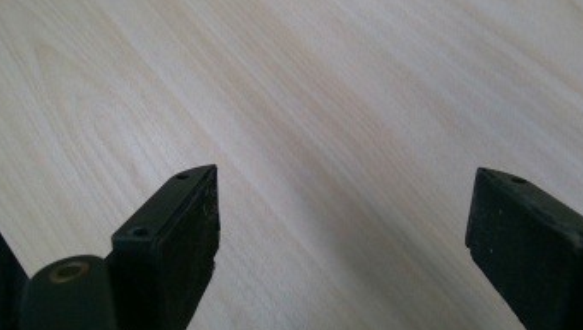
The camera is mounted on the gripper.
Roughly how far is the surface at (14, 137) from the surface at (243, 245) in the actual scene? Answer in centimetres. 12.8 cm
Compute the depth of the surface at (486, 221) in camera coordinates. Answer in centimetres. 8.9 cm
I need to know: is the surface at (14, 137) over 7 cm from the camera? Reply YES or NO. YES
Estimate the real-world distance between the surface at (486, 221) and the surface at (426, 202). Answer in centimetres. 5.6 cm
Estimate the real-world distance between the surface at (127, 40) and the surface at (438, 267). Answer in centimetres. 17.2 cm
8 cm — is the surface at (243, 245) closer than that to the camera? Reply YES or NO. NO
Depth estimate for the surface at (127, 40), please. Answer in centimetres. 17.9 cm
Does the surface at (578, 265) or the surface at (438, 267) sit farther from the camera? the surface at (438, 267)
